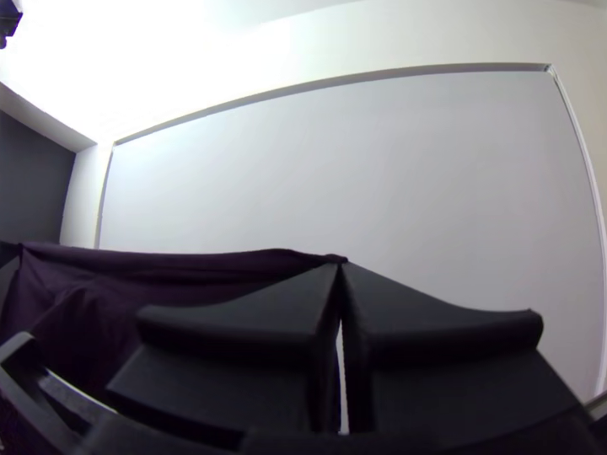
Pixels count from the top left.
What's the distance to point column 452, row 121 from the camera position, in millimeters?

665 mm

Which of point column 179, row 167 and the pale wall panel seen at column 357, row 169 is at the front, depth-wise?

the pale wall panel seen at column 357, row 169

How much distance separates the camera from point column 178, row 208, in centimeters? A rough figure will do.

93 cm

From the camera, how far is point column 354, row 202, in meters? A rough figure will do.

0.73 m

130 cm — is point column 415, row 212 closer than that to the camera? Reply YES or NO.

YES

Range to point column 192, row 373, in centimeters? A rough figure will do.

4 cm

